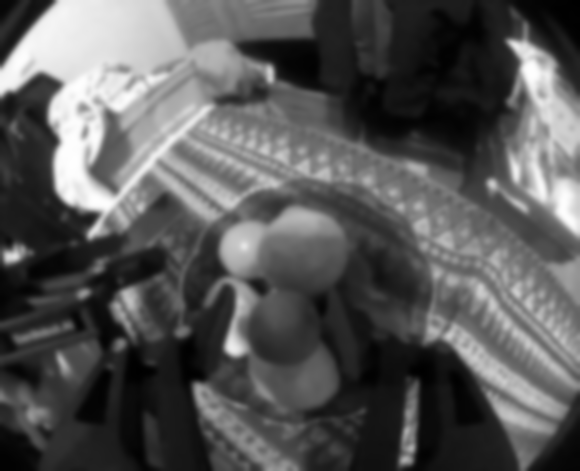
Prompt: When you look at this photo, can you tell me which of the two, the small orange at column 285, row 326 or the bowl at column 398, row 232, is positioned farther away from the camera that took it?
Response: The bowl

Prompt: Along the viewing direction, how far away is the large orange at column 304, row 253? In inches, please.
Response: Roughly 5.1 inches

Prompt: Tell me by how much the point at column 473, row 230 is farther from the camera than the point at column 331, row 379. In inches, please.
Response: Roughly 2.2 inches

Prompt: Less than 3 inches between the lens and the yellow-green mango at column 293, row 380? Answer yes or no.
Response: No

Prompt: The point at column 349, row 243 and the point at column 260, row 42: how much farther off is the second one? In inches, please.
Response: Roughly 13.8 inches

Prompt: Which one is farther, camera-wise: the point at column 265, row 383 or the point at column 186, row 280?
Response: The point at column 186, row 280

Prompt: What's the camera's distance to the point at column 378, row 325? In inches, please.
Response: Roughly 5.4 inches

